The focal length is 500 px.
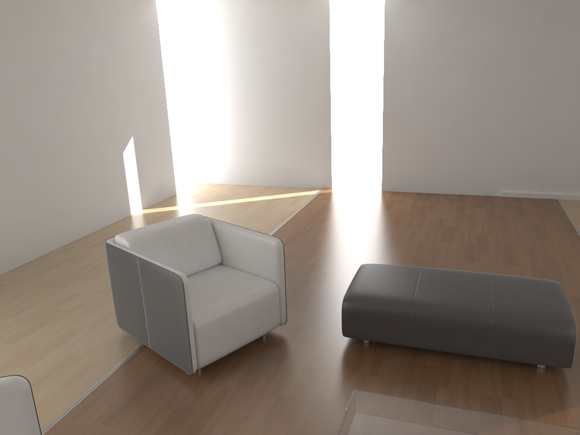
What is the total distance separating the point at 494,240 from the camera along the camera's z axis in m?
4.86

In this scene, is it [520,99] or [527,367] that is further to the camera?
[520,99]

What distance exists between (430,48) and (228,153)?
3159 mm

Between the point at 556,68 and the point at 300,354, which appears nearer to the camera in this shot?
the point at 300,354

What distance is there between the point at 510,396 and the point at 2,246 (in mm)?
4222

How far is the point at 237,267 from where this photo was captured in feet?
11.3

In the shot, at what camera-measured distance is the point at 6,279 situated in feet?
14.4

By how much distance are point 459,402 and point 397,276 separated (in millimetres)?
913

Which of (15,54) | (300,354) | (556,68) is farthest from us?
(556,68)

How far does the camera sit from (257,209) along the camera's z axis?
245 inches

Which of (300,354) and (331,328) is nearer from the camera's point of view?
(300,354)

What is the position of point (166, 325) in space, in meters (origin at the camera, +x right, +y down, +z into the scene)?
(-0.70, 0.61, 2.86)

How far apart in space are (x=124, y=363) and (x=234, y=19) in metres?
5.26

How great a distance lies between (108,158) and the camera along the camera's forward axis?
5.75 metres

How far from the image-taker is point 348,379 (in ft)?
9.23

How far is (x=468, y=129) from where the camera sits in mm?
6292

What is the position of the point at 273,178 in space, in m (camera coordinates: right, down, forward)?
(-0.24, -0.58, 7.36)

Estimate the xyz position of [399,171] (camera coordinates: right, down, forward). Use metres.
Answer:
(1.46, -0.62, 6.73)

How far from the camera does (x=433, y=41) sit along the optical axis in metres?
6.14

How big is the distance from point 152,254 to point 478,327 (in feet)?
6.56

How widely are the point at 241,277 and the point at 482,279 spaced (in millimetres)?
1540

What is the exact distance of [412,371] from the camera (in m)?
2.86

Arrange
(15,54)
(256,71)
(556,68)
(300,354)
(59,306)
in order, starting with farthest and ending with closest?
(256,71)
(556,68)
(15,54)
(59,306)
(300,354)
